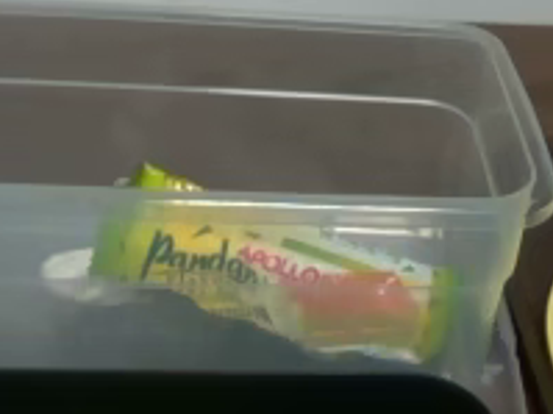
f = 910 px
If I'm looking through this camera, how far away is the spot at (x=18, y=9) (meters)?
About 0.355 m
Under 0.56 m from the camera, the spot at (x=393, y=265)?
Yes
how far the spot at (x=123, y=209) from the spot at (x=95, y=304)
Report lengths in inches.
About 1.4 in
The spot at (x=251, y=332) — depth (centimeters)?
About 27.9 cm
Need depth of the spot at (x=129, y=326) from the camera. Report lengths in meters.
About 0.277 m
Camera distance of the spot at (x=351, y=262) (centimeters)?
About 25.8 cm
